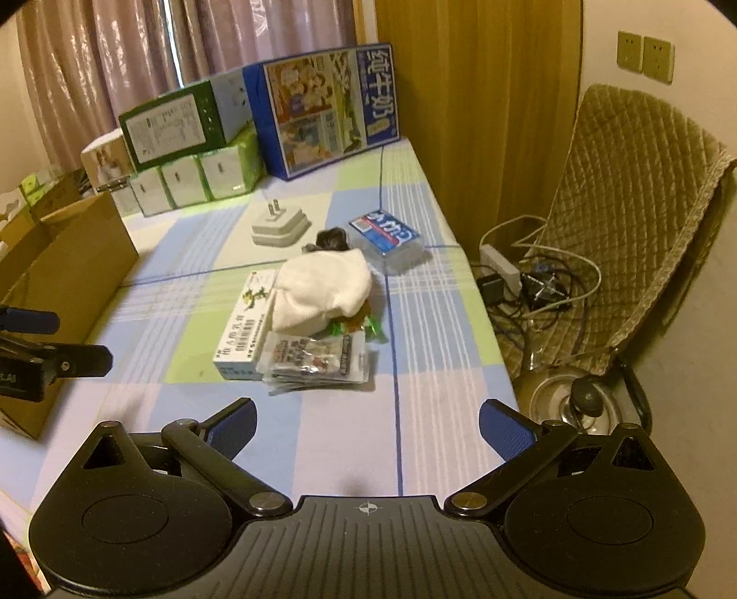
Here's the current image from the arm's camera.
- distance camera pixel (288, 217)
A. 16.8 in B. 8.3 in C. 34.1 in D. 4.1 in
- A. 16.8 in
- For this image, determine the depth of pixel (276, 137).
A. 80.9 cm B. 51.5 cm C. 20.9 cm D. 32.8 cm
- B. 51.5 cm
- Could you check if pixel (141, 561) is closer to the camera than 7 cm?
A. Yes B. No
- A. Yes
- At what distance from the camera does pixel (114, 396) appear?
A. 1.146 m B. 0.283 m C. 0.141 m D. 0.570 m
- B. 0.283 m
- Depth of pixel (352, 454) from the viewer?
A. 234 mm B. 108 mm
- A. 234 mm
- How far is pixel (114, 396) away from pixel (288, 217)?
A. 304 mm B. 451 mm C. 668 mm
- A. 304 mm
